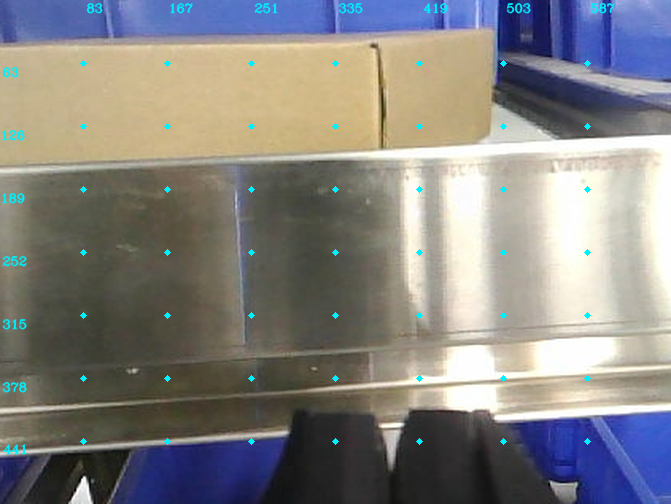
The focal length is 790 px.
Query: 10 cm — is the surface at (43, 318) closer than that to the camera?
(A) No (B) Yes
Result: A
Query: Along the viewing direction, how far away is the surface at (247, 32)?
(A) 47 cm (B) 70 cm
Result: A
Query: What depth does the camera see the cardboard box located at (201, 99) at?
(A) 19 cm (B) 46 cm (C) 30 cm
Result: C
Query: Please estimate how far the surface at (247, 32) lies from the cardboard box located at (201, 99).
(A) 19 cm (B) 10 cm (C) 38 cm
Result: A
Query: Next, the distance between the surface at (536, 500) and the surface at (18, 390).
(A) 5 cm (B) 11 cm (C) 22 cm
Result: C
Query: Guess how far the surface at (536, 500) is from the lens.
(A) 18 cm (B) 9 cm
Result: B
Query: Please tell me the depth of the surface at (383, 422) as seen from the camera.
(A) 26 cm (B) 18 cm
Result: A
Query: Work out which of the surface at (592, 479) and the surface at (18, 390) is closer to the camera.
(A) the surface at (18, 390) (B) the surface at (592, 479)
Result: A
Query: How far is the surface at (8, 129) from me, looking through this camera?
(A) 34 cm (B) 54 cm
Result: A
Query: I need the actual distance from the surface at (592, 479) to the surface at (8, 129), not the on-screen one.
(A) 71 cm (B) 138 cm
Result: A
